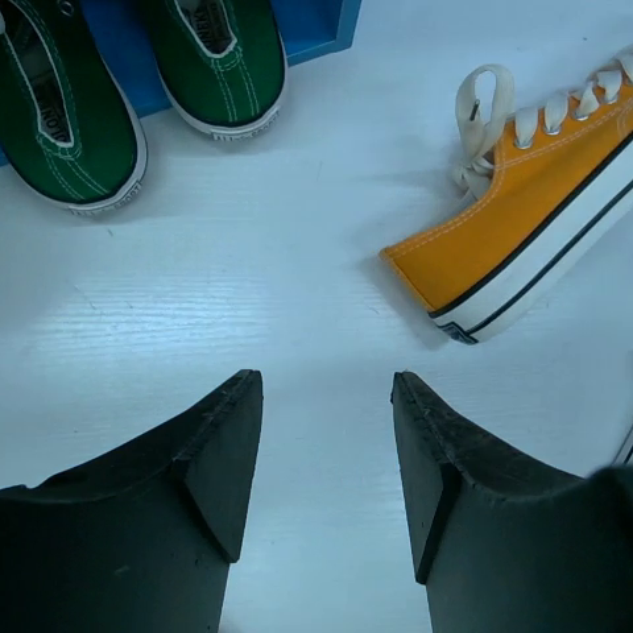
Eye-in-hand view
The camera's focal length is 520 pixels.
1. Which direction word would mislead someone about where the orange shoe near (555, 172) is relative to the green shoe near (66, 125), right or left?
left
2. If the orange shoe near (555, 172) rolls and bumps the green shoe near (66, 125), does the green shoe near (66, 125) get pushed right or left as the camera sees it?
left
